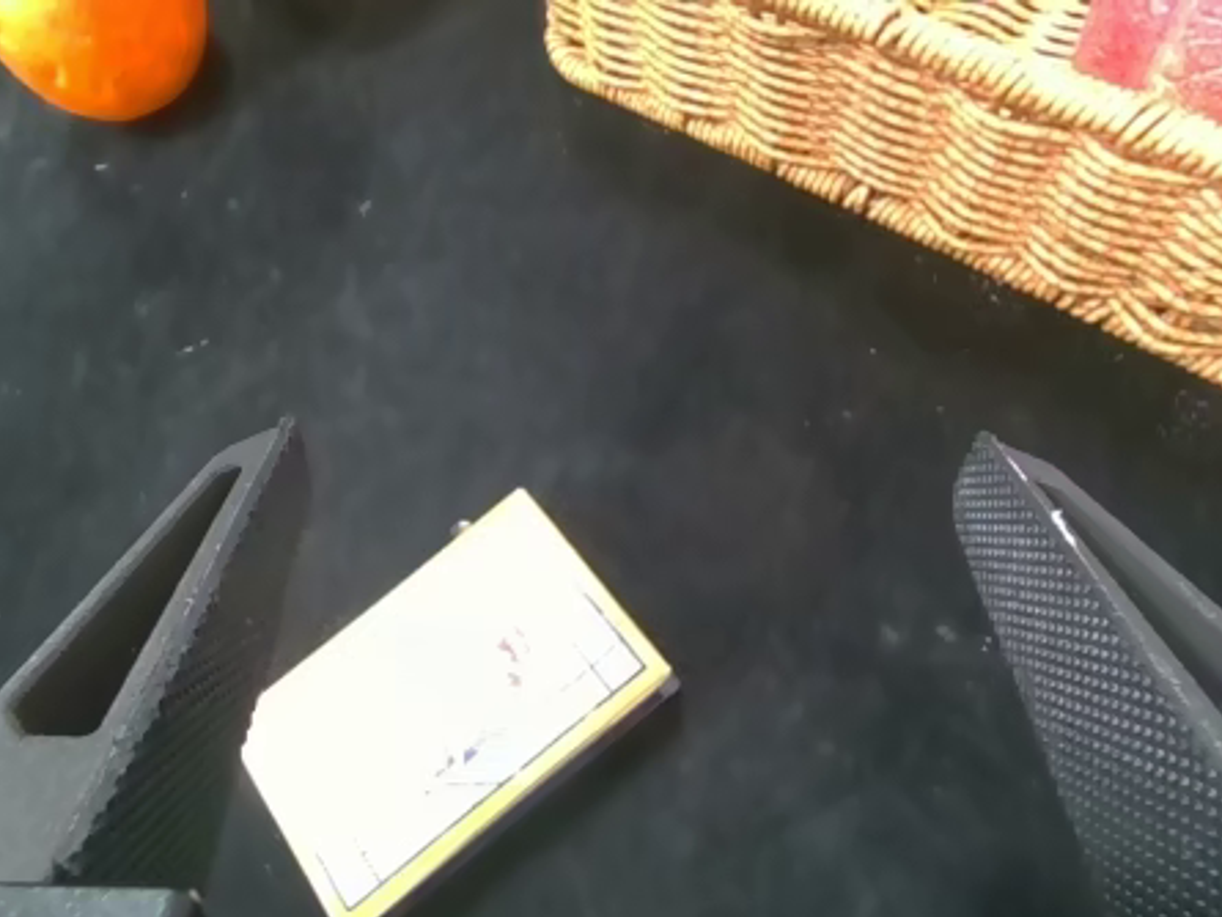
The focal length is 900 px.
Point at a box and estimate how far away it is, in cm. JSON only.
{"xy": [462, 698], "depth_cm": 21.5}
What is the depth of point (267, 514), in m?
0.110
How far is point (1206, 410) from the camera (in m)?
0.214
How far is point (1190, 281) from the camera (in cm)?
19.7
